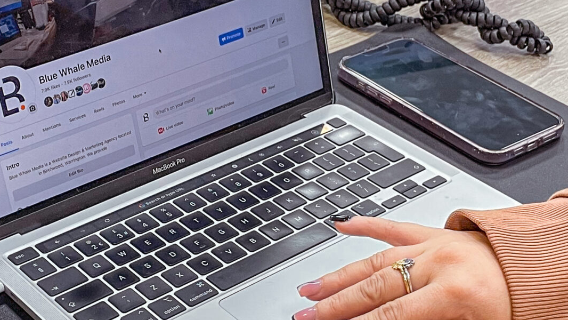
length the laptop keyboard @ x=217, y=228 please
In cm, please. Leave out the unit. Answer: 24.7
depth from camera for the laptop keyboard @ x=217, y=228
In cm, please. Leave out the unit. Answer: 98.3
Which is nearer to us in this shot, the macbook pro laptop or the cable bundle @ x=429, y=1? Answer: macbook pro laptop
